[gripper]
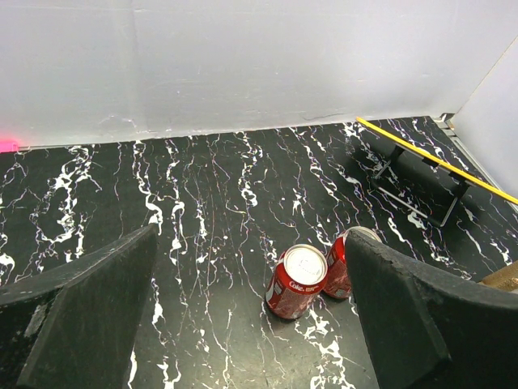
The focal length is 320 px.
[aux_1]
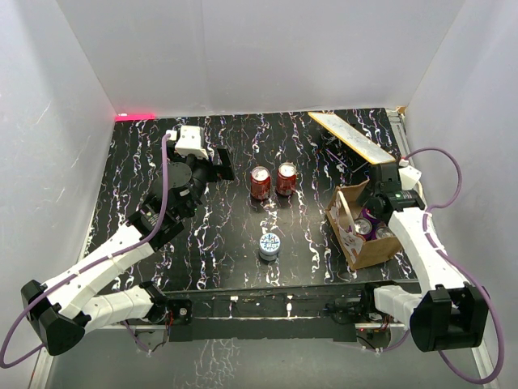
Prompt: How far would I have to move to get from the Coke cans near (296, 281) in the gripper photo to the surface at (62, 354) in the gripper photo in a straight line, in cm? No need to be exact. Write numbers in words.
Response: thirty-one centimetres

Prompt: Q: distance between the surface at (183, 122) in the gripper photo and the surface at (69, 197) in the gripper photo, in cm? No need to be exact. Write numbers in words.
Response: twenty-six centimetres

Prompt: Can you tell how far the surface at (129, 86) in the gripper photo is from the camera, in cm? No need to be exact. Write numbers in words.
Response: fifty-seven centimetres

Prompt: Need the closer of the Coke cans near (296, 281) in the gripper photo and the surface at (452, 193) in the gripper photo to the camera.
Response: the Coke cans near (296, 281) in the gripper photo

